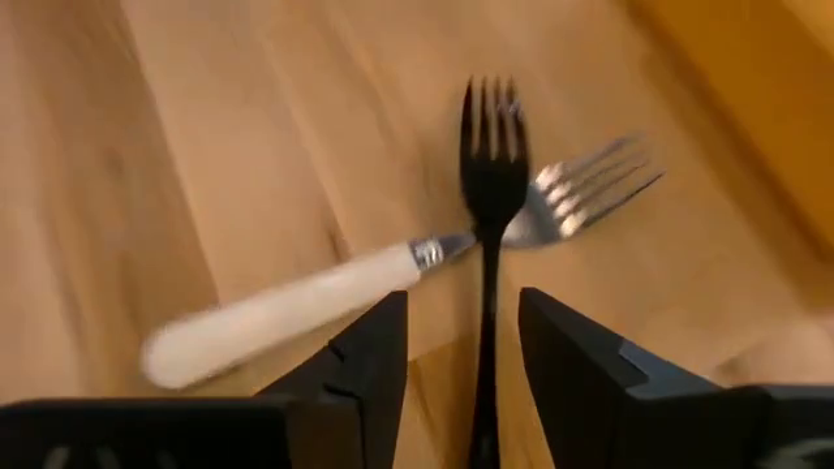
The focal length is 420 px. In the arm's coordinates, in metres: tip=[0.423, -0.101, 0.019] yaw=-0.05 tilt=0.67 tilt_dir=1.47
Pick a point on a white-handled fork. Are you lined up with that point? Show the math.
White-handled fork: at (288, 313)
Going straight down, the gripper lands at: (455, 318)
Error right in the picture ≈ -0.051 m
Error up in the picture ≈ -0.001 m
Picture right, in the arm's axes = (cos(yaw), sin(yaw)) = (cos(-0.05), sin(-0.05)) = (0.999, -0.050)
Picture up, in the arm's axes = (-sin(yaw), cos(yaw)) = (0.050, 0.999)
Move = error right * picture right + error up * picture up = -0.051 * (0.999, -0.050) + (-0.001) * (0.050, 0.999) = (-0.051, 0.002) m
Target = tip + move = (0.423, -0.101) + (-0.051, 0.002) = (0.372, -0.099) m
Length of the move = sqrt((-0.051)^2 + 0.002^2) = 0.051 m
Lined up (within 0.02 m)? 0.051 >= 0.02, so no
